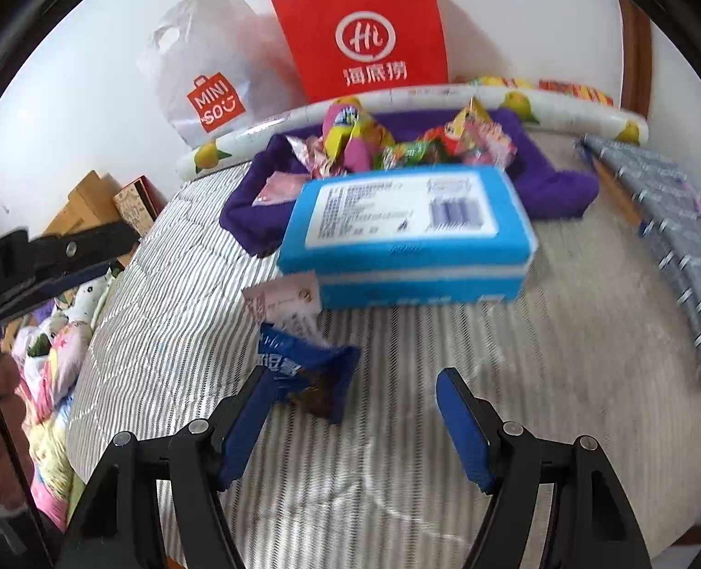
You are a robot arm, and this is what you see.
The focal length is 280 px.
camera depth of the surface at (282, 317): 17.0cm.
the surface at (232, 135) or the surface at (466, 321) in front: The surface at (466, 321).
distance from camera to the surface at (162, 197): 68.5cm.
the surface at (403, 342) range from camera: 17.9cm.
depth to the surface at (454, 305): 18.7cm.
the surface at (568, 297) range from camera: 16.5cm.
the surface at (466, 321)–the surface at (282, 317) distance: 12.0cm.
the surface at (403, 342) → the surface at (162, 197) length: 84.0cm.
